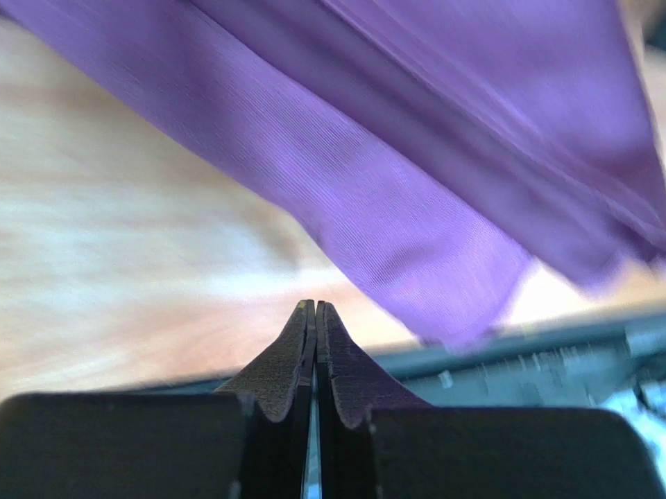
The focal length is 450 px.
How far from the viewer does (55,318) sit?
139mm

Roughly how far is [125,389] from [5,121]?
0.12 m

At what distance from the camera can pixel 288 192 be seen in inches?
4.86

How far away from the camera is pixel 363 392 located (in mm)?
77

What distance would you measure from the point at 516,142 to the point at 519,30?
3.2 cm

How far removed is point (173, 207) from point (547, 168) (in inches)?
4.62

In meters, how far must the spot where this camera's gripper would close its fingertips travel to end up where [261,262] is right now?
0.03

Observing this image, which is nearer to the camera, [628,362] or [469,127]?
[469,127]

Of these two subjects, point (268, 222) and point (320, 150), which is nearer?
point (320, 150)

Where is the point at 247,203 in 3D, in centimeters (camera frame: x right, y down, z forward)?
(-2.6, -1.4, 13.4)

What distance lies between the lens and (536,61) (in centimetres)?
12.6

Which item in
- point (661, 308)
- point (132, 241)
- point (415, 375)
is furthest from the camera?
point (661, 308)

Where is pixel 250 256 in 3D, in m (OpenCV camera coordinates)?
(-0.027, 0.002, 0.149)

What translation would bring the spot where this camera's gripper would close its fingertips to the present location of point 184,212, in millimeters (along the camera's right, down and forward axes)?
(-37, -31, -20)

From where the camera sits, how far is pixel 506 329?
0.837 feet

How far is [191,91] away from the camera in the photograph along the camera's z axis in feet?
0.32

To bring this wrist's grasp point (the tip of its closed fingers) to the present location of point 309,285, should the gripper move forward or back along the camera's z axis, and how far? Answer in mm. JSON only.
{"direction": "forward", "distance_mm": 21}

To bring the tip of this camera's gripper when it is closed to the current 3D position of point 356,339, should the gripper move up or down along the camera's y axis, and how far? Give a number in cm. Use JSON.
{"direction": "down", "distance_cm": 2.2}

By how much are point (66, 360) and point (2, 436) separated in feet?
0.47

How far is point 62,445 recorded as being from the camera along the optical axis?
0.03 m

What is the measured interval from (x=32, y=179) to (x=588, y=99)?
157mm

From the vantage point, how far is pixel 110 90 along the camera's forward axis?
3.86 inches

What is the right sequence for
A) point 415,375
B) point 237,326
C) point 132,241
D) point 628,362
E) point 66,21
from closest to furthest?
point 66,21 < point 132,241 < point 237,326 < point 415,375 < point 628,362

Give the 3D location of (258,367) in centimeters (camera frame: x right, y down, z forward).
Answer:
(-1.5, 2.4, 8.9)

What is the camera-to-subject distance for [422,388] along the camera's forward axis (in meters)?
0.27

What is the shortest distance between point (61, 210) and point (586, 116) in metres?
0.16

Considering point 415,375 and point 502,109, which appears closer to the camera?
point 502,109
